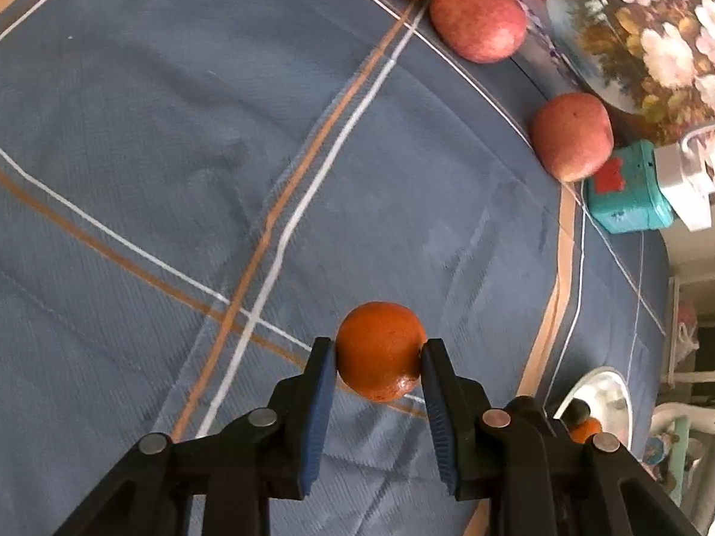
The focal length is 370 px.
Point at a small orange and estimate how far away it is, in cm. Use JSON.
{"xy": [379, 341], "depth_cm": 11.5}
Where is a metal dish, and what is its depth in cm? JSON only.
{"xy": [603, 388], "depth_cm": 28.3}
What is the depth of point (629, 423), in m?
0.293
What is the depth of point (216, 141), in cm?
15.2
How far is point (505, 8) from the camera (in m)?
0.212
